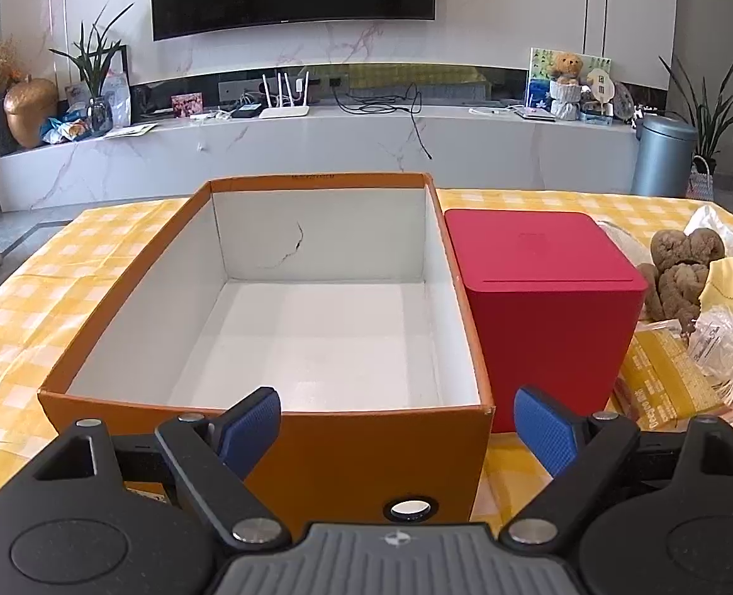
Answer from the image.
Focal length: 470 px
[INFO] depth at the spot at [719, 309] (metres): 0.31
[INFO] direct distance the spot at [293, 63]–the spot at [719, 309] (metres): 1.86
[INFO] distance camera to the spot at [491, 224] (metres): 0.32
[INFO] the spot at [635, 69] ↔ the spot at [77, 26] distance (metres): 2.58
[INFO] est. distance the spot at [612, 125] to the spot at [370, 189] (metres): 1.72
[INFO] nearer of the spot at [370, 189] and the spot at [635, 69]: spot at [370, 189]
